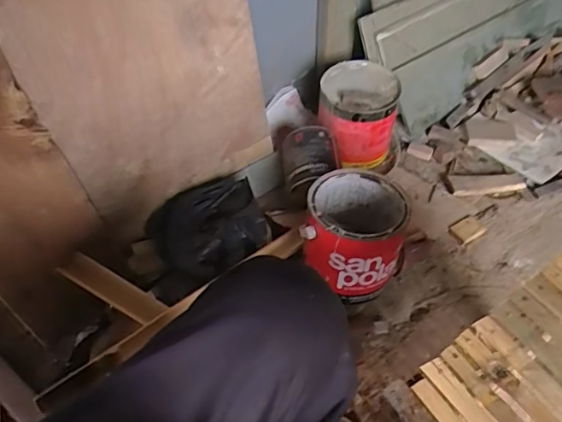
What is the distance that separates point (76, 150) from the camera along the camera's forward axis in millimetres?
775

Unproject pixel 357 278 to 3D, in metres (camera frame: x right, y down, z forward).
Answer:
(0.114, 0.102, 0.768)

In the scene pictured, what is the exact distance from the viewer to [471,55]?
116.3 cm

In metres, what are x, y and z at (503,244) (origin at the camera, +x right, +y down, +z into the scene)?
(0.399, 0.061, 0.921)

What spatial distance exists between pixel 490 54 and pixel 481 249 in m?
0.52

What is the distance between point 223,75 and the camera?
34.48 inches

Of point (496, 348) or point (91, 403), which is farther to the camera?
point (496, 348)

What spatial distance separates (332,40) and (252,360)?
89.0 centimetres

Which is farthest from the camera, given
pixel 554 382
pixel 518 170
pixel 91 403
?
pixel 518 170

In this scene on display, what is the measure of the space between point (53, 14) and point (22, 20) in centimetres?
4.8

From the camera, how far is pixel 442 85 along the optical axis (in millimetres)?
1121

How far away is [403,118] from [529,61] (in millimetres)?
392

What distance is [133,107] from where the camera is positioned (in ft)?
2.54

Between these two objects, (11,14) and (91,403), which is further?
(11,14)

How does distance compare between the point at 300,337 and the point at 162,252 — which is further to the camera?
the point at 162,252

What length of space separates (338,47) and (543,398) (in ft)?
2.79

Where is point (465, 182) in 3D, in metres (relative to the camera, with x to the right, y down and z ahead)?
(0.362, -0.056, 1.010)

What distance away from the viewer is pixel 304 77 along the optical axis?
111.9cm

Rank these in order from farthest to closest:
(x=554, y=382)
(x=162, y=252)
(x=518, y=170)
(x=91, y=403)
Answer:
(x=518, y=170) → (x=162, y=252) → (x=554, y=382) → (x=91, y=403)

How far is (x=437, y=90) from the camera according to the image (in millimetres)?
1114

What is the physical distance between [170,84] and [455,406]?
2.030 ft

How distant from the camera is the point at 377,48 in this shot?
41.85 inches

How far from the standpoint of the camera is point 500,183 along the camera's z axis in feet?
3.30
